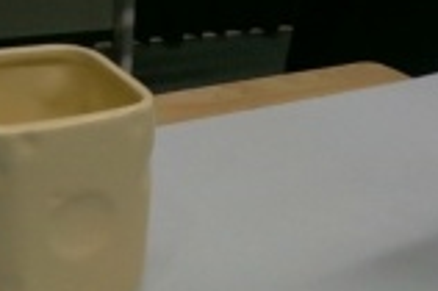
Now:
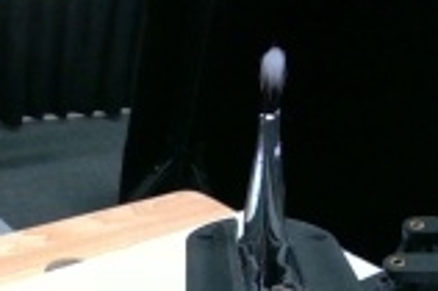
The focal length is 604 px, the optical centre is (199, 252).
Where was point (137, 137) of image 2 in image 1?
[303, 33]
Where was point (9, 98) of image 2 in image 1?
[172, 15]
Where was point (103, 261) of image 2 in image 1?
[298, 105]
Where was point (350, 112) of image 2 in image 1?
out of view
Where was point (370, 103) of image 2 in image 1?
out of view
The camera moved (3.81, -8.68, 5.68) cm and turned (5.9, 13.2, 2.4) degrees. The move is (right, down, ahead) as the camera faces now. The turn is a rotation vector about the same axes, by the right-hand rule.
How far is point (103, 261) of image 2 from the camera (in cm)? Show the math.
Same point in image 1: (298, 105)
Lens distortion: small
Corrected for the turn = (298, 105) rotated by (-5.9, -13.2, -2.4) degrees = (153, 170)
Parallax in y = 170 - 261 = -91 px
Pixels from centre = 170 - 252 = -82 px
Depth = (focal length * move down - pixels from centre * move ahead) / parallax = (604 * (-8.68) - (-82) * 5.68) / (-91) = (-5242.72 - (-465.76)) / (-91) = -4776.96 / (-91) = 52.5 cm
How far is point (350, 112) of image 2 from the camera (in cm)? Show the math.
Same point in image 1: out of view, so can't triangulate
Depth: about 129.5 cm
